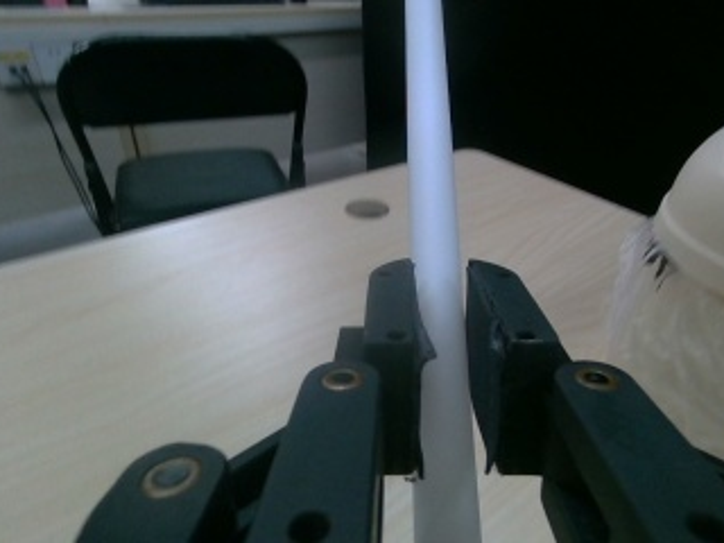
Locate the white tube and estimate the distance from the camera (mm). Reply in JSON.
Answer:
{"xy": [435, 227], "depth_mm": 112}

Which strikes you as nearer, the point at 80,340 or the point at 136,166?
the point at 80,340

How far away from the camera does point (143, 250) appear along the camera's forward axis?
0.466 meters

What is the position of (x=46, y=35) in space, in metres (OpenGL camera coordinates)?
(-0.756, 0.569, -1.220)

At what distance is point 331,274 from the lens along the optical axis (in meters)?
0.435

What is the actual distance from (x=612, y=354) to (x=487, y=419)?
0.753 feet

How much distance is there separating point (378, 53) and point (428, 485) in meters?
1.540

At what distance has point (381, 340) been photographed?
0.077 m

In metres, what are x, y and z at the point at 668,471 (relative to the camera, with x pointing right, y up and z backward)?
(0.033, -0.022, -0.050)

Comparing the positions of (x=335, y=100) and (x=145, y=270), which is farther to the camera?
(x=335, y=100)

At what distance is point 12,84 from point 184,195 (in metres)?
0.539

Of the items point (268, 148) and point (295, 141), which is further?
point (268, 148)

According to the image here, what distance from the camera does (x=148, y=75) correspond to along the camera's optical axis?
2.925 ft

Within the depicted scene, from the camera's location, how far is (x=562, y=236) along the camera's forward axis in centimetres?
49.8

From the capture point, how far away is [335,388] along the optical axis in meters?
0.068

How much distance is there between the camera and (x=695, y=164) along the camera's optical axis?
9.36 inches

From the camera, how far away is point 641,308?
0.827 feet

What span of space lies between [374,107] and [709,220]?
4.732 feet
